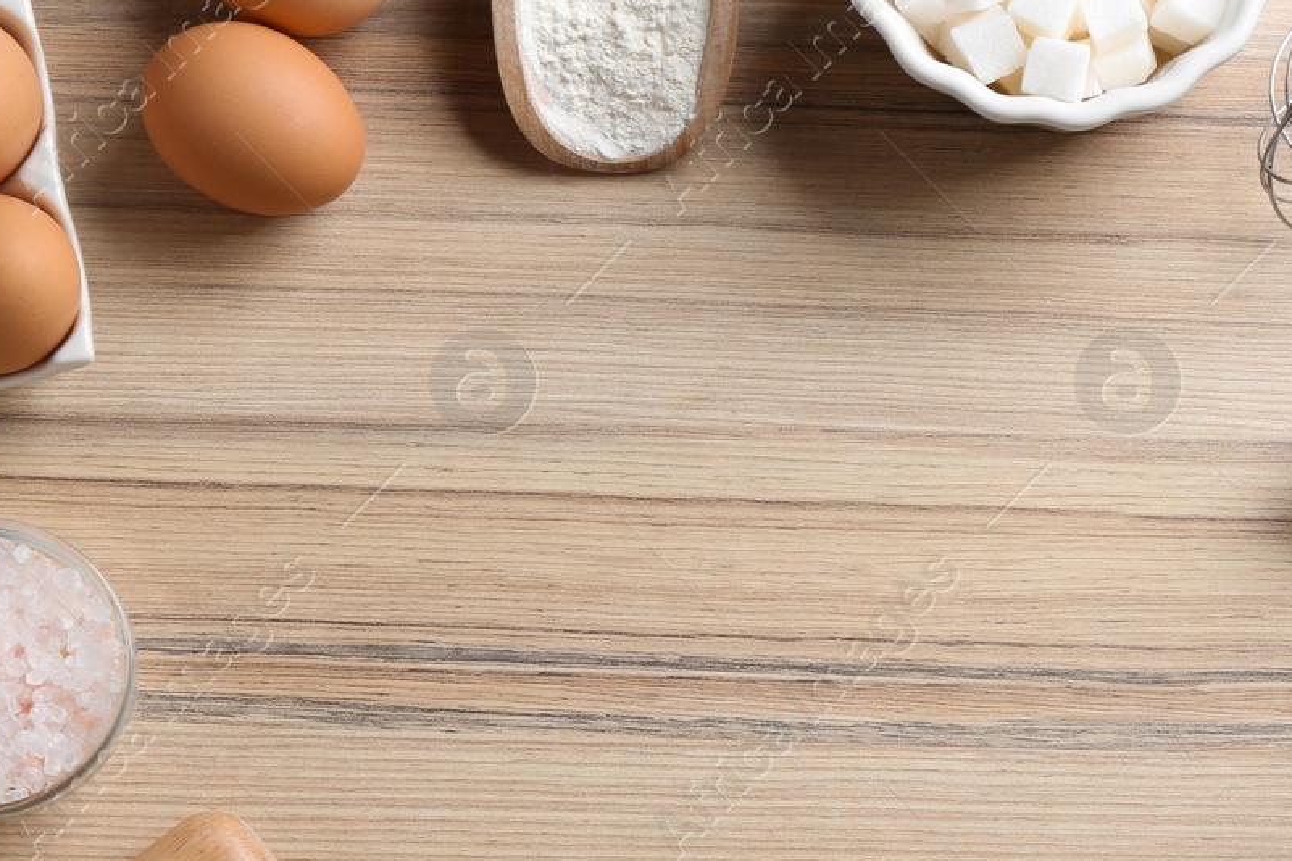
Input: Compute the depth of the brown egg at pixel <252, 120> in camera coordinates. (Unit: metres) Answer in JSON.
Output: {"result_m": 0.499}
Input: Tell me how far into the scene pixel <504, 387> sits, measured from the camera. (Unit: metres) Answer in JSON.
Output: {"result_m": 0.536}
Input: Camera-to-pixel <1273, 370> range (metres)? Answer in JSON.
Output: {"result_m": 0.545}
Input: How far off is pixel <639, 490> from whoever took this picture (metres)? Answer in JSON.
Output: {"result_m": 0.535}
